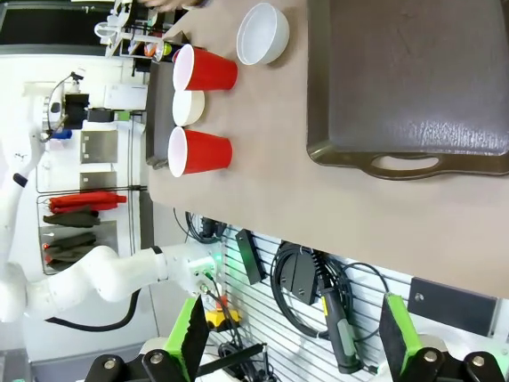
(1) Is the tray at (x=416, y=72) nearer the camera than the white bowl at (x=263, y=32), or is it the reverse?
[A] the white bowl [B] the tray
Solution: [B]
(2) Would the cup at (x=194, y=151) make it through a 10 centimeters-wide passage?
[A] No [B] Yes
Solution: [B]
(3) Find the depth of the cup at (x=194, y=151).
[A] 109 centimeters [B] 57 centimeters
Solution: [B]
